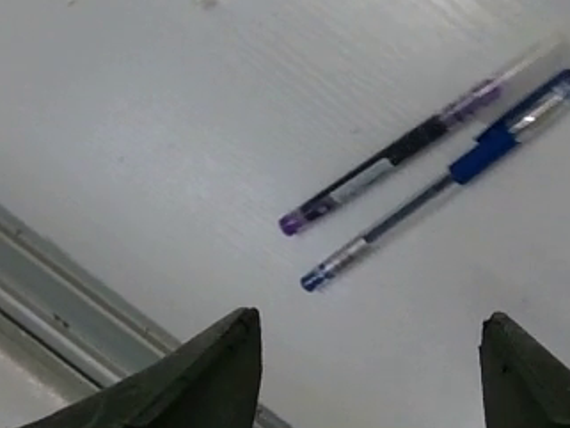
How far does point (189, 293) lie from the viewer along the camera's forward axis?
0.343 metres

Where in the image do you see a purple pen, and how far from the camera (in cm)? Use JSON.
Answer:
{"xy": [425, 139], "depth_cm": 27.9}

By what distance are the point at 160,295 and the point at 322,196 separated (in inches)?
4.01

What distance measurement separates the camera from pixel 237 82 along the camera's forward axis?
1.027 feet

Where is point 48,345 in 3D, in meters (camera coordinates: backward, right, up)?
(-0.384, -0.122, -0.069)

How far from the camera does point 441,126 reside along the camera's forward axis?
0.904ft

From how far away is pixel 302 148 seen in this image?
307 millimetres

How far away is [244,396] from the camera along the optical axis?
0.443ft

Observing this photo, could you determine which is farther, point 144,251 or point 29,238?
point 29,238

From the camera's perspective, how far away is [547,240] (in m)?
0.272

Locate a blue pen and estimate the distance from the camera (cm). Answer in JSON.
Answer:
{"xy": [498, 146], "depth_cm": 26.7}

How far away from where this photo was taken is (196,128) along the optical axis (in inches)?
12.79

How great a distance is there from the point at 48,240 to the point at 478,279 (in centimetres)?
21.5

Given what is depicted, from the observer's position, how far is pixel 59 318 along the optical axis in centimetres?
37.8

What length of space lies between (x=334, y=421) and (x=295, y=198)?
0.351 feet

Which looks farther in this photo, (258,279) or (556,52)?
(258,279)

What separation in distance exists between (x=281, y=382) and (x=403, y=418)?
0.199 ft

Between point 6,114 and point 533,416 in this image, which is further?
point 6,114

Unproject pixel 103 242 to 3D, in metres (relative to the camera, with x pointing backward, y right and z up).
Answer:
(-0.356, -0.087, -0.014)
